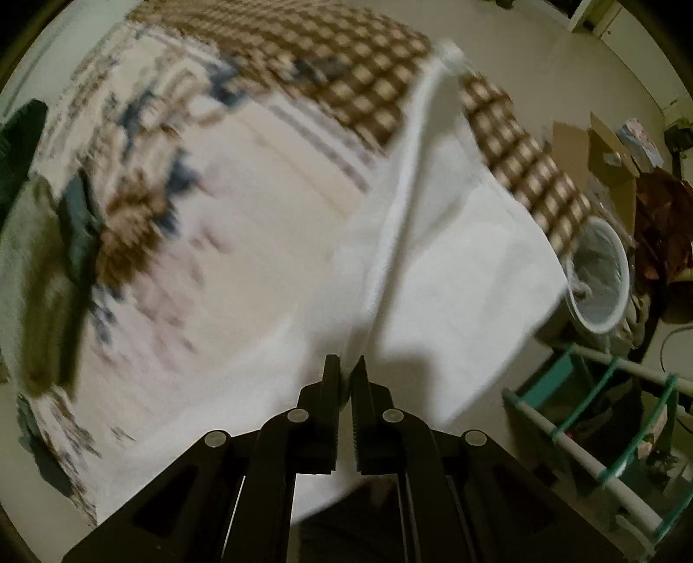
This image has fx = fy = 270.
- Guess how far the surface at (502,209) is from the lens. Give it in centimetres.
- The depth is 19.9 cm.
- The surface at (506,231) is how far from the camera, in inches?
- It's 7.8 in away.
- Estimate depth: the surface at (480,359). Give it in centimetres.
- Depth: 19.6 cm.
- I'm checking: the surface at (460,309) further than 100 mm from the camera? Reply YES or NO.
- YES
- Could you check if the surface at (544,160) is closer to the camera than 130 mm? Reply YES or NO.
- NO
